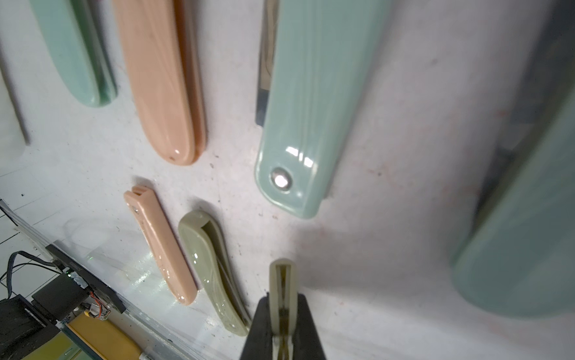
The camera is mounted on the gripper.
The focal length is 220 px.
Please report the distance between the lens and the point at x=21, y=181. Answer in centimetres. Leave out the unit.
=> 26.1
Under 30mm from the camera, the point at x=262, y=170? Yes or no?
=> No.
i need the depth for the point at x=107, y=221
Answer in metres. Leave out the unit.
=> 0.183
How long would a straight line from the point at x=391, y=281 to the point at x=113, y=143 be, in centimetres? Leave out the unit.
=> 14.2
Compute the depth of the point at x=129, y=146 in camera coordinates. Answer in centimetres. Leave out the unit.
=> 10.8
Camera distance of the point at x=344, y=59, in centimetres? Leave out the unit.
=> 4.2
